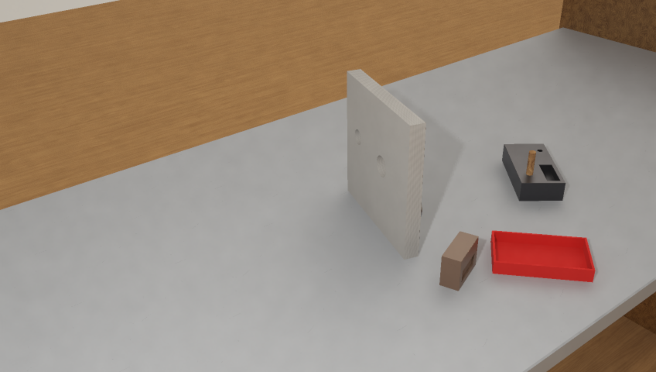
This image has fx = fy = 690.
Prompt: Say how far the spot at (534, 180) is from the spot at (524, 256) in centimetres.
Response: 17.4 centimetres.

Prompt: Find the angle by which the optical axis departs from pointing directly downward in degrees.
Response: 60 degrees.

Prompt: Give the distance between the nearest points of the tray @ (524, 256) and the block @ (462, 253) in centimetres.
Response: 2.2 centimetres.

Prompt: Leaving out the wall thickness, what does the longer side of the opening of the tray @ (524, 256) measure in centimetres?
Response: 12.6 centimetres.

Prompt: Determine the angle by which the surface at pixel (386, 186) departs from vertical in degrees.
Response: 0 degrees.

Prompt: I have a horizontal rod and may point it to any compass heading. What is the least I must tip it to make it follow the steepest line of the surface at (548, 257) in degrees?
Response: 0 degrees.

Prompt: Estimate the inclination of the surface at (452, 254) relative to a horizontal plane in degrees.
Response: 1 degree.

